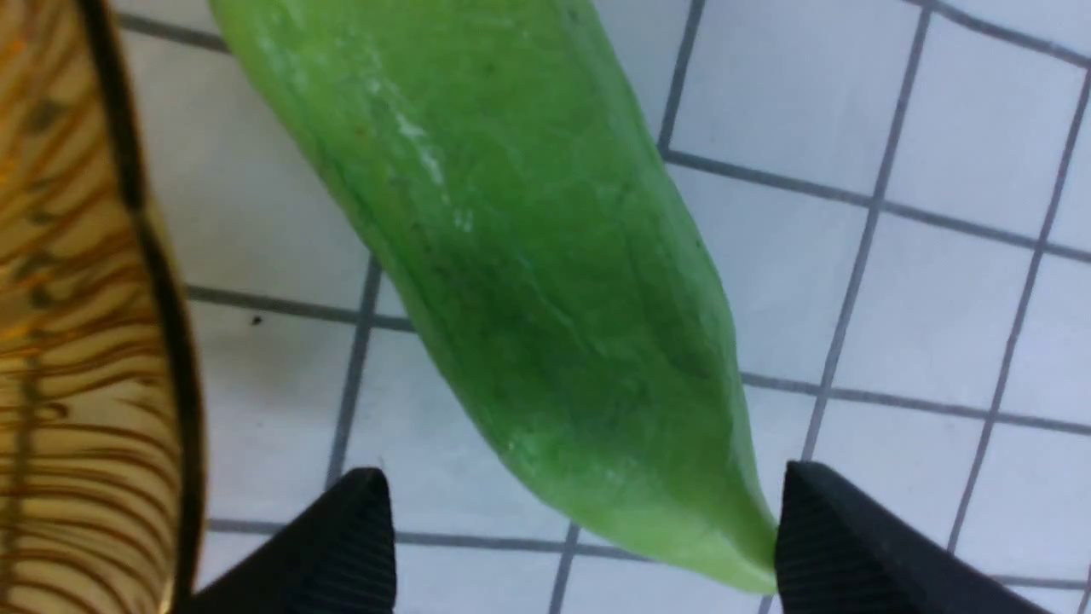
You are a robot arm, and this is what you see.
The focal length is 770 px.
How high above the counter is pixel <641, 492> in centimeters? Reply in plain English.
Its height is 3.8cm.
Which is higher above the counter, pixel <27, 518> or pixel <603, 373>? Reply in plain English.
Pixel <603, 373> is higher.
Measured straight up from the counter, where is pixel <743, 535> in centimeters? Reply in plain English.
Its height is 3.9cm.
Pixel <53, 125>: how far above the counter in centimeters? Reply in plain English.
Its height is 0.0cm.
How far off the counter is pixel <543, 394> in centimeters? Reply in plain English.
It's 3.5cm up.
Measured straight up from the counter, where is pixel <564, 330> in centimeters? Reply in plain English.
Its height is 3.7cm.
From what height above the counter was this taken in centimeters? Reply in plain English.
The camera is at 13.4cm.
